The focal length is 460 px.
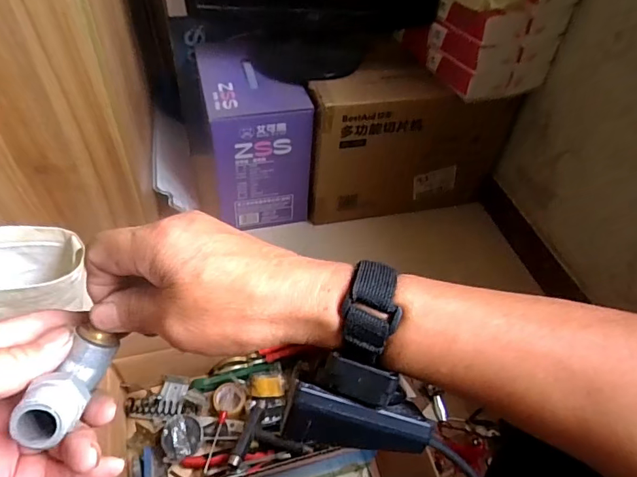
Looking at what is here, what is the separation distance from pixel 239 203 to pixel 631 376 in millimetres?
795

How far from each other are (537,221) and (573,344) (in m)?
0.801

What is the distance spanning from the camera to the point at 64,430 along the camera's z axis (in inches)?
8.38

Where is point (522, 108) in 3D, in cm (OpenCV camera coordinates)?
(40.5, -25.9, 91.1)

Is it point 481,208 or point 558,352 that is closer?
point 558,352

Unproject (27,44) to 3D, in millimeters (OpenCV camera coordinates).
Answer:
(-354, -236, 558)

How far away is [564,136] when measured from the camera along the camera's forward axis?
840 millimetres

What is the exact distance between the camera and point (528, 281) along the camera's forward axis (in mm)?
936

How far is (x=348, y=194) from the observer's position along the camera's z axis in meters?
0.963

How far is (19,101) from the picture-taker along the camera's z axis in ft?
1.992

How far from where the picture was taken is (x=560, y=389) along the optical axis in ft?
0.654

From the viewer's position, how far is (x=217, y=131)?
0.787 m

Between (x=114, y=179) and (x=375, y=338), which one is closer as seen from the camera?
(x=375, y=338)

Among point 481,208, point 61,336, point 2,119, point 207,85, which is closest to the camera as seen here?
point 61,336

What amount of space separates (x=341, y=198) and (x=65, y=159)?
0.511 metres

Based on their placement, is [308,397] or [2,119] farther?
[2,119]

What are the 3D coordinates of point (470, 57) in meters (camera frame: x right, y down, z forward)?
(0.262, -0.312, 0.791)

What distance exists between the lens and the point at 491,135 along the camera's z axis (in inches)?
37.02

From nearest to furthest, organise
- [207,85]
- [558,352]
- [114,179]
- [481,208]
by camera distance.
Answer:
[558,352] → [114,179] → [207,85] → [481,208]

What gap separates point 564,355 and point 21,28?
648mm

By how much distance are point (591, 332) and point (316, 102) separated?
680 mm

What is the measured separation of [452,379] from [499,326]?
1.31 inches

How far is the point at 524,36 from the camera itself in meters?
0.777
